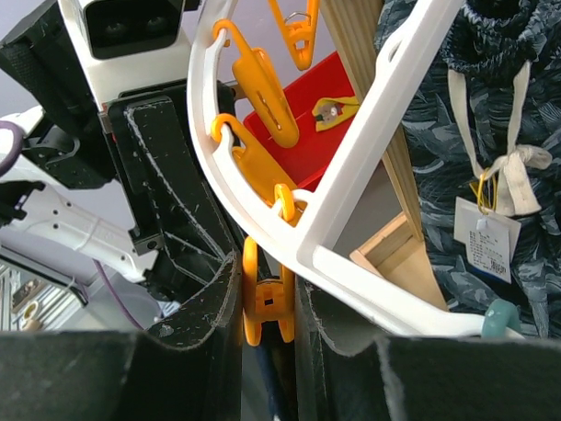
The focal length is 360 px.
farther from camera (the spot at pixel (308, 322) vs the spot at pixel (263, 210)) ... the spot at pixel (263, 210)
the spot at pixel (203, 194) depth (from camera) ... 17.7 cm
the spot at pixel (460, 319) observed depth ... 7.4 cm
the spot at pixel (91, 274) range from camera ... 88.0 cm
